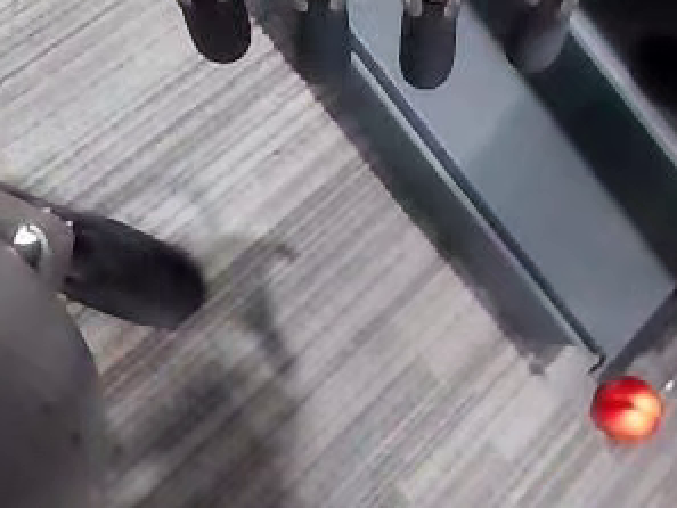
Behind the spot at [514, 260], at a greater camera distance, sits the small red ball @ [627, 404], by 9.6 centimetres.
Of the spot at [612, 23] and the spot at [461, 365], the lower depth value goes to the spot at [612, 23].
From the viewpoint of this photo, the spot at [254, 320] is 60.1 centimetres away.
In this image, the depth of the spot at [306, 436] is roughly 60.6 centimetres.
